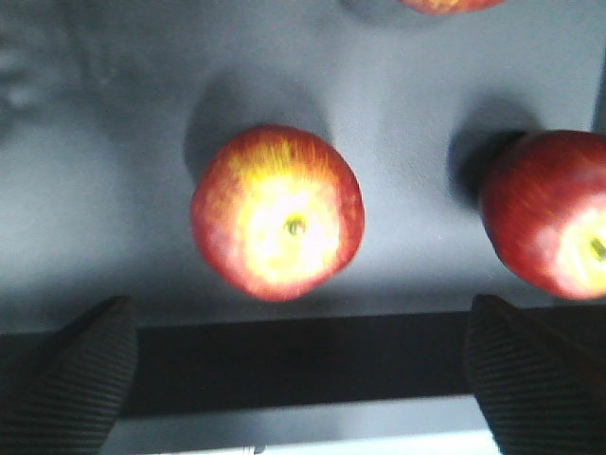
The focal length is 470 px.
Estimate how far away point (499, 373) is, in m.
0.106
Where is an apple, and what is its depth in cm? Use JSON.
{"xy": [278, 209], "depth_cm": 16.9}
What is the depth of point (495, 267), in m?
0.278
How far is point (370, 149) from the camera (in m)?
0.249
